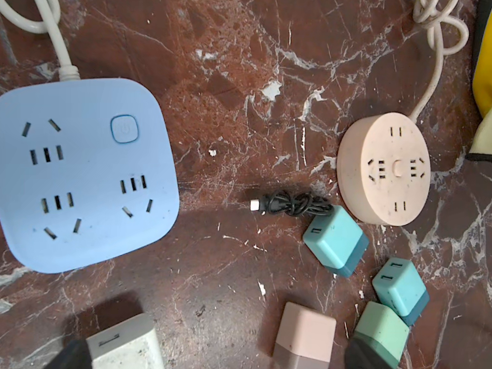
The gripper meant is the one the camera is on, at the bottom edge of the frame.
Before approaching the blue square power strip near (79, 171), how far must I move horizontally and vertically to be lined up? A rough figure will do.

Go 8 cm to the left and 1 cm up.

Would the blue square power strip near (79, 171) remain out ahead of the end effector after it moves 7 cm forward? Return a boolean.

true

